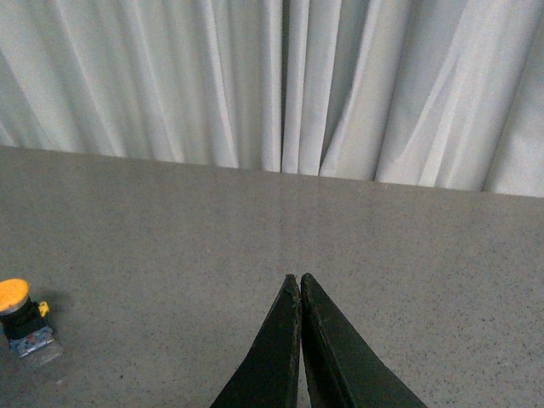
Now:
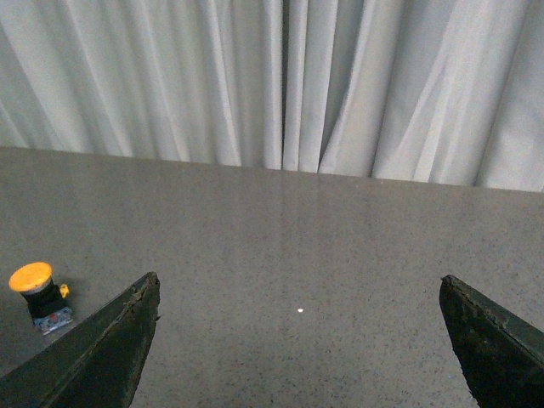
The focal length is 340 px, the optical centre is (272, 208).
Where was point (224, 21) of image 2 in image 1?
[221, 16]
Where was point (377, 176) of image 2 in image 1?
[381, 180]
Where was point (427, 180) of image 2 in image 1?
[433, 185]
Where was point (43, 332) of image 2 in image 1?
[20, 354]
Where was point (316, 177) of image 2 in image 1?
[317, 180]
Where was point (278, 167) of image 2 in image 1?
[277, 170]
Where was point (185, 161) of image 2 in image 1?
[180, 162]
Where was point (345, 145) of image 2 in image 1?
[347, 148]
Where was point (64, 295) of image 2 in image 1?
[43, 313]
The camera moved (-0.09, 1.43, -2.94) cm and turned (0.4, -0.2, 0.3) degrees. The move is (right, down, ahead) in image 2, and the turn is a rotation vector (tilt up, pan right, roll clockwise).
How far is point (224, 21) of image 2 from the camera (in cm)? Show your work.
In image 1: (221, 16)
Lens distortion: small
Corrected for the turn = (221, 16) rotated by (-0.4, 0.2, -0.3) degrees = (221, 19)
Parallax in x = 221 − 224 = -3 px, too small to triangulate
Estimated depth ≈ 56.3 cm
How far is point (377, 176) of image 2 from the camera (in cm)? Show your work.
In image 1: (381, 180)
Lens distortion: small
Corrected for the turn = (381, 180) rotated by (-0.4, 0.2, -0.3) degrees = (382, 182)
Parallax in y = 182 − 176 = 6 px, too small to triangulate
Estimated depth ≈ 64.4 cm
